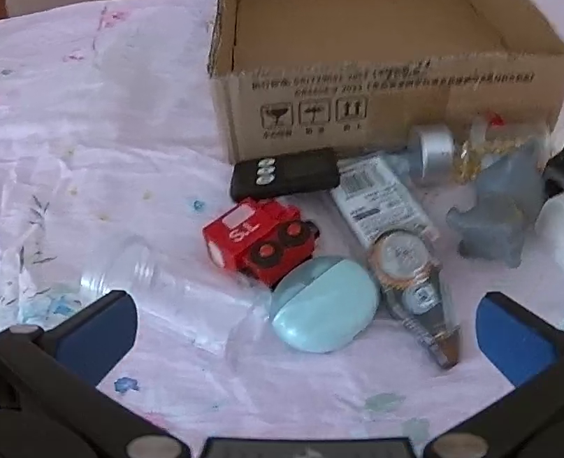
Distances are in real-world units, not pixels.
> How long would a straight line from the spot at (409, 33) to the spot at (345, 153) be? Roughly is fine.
16 cm
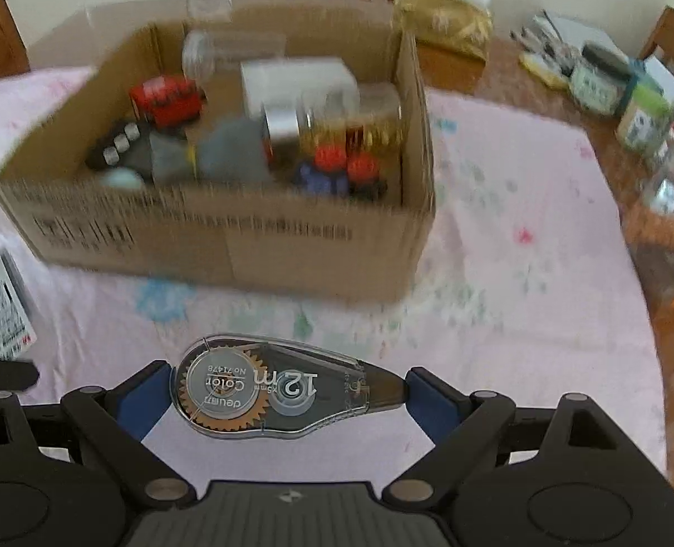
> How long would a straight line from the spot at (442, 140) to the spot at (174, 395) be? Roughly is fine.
31 cm
